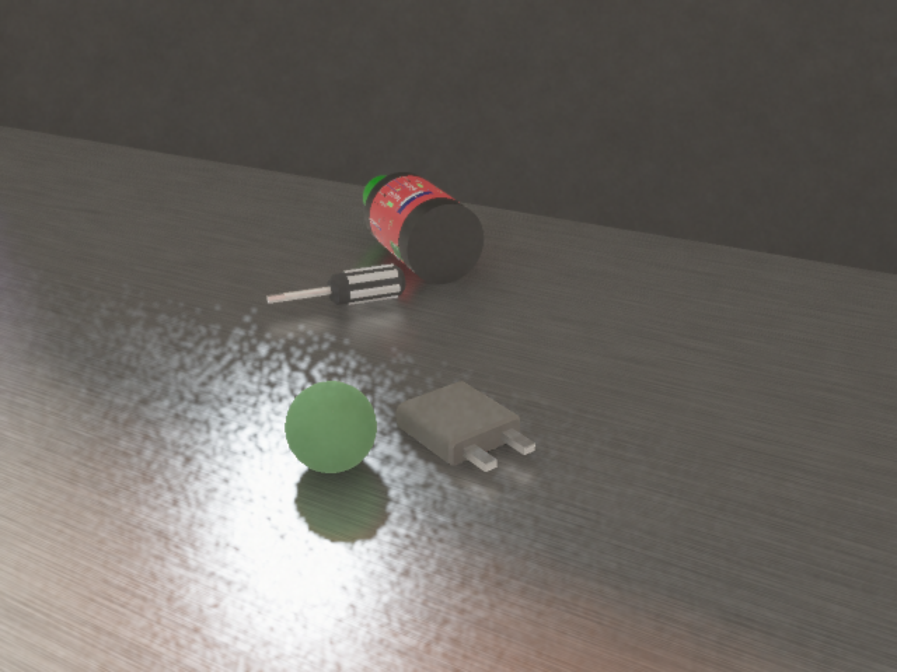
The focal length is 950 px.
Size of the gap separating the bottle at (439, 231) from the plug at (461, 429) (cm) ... 15cm
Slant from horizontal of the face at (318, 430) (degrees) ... 64 deg
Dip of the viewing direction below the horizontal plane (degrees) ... 26 deg
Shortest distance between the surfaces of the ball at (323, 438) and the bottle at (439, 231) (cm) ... 18cm
